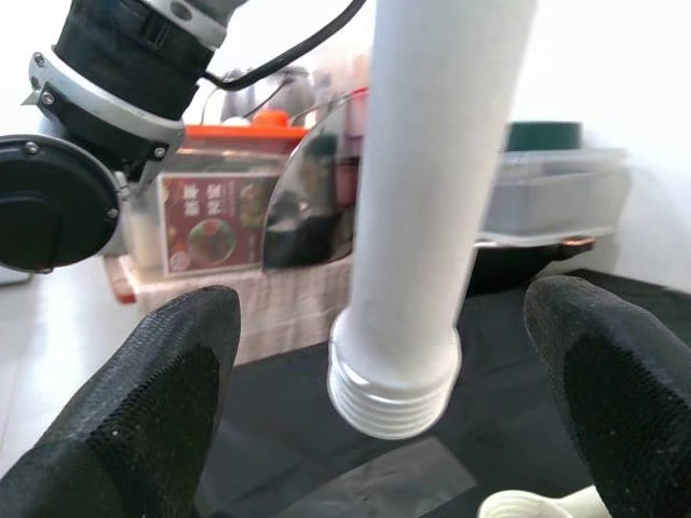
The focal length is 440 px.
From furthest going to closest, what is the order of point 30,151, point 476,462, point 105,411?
point 476,462 → point 30,151 → point 105,411

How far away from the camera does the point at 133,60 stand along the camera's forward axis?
0.18m

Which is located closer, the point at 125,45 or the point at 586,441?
the point at 586,441

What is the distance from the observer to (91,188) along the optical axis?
191 millimetres

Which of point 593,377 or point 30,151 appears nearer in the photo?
point 593,377

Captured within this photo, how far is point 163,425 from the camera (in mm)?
64

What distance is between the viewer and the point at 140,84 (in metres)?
0.19

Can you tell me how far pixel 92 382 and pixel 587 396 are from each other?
0.08 m

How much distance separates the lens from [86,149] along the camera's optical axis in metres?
0.20

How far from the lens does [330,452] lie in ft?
1.15

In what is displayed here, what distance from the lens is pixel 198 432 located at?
7.3 cm

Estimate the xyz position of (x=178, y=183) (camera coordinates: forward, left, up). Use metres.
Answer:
(0.891, 0.342, 0.144)

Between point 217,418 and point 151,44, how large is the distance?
0.17 m

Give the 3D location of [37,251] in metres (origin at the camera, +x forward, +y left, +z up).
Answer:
(0.190, 0.136, 0.001)

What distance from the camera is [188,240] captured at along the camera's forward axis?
92.6 cm

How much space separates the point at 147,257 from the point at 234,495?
0.76m

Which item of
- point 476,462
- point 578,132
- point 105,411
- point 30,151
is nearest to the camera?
point 105,411

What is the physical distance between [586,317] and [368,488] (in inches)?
11.24

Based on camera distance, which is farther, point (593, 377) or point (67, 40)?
point (67, 40)

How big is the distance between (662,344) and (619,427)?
0.048ft

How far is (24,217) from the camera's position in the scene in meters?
0.18

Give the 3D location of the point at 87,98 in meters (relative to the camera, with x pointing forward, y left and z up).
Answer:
(0.185, 0.111, 0.067)

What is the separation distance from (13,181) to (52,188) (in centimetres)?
1.4
